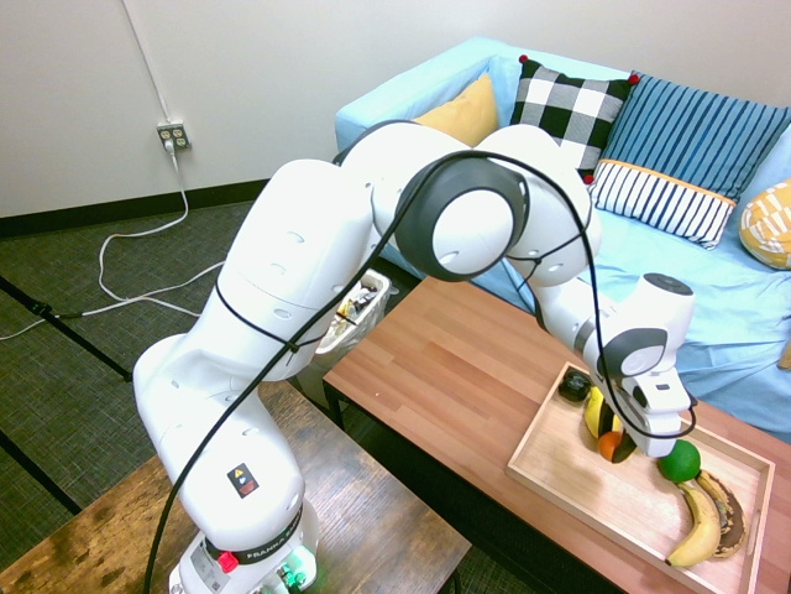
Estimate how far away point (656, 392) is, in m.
0.704
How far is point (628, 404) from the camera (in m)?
0.773
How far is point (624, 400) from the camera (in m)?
0.784
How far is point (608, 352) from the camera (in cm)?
64.4
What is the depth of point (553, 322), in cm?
72.6
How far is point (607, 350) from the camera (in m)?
0.645
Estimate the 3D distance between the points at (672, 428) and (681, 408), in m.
0.032
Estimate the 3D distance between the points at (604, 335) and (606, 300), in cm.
7.0
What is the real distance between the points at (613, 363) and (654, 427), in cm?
13.9
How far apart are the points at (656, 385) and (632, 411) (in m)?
0.072
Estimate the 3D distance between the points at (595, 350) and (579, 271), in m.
0.185
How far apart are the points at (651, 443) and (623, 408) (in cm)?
8.5
